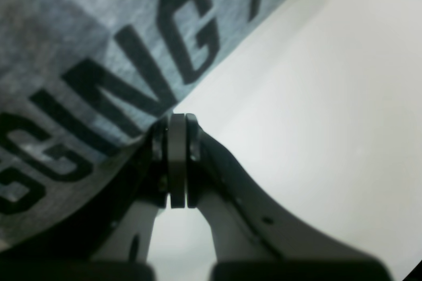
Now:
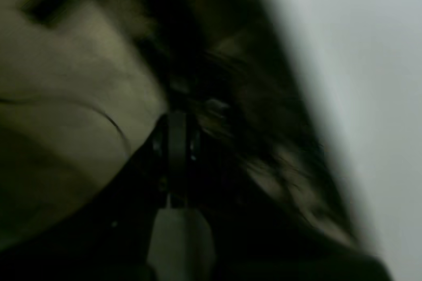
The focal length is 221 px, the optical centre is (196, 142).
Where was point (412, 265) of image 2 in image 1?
out of view
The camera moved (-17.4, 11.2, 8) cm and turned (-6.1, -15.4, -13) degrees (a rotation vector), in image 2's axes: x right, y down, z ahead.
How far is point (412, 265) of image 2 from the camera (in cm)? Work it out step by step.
Same point in image 1: out of view, so can't triangulate
Depth by eye ≈ 21.6 cm
